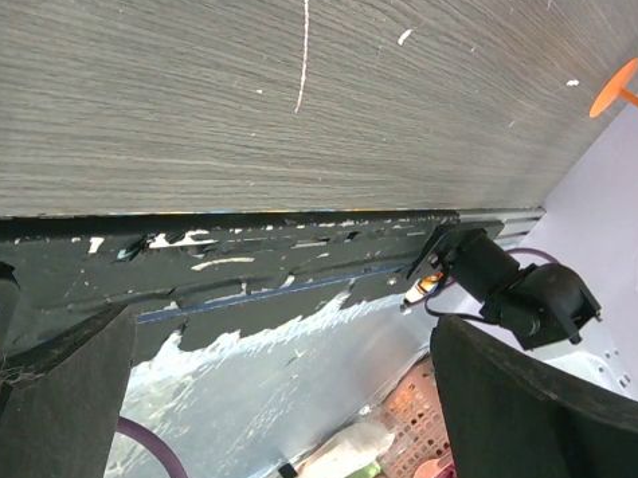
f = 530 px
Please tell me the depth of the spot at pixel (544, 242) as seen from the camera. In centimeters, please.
85 centimeters
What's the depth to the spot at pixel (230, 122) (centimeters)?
23 centimeters
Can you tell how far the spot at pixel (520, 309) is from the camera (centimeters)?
54 centimeters
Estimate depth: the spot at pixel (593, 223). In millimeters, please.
810 millimeters
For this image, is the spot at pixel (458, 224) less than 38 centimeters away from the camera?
no
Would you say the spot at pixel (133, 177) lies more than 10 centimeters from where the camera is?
yes
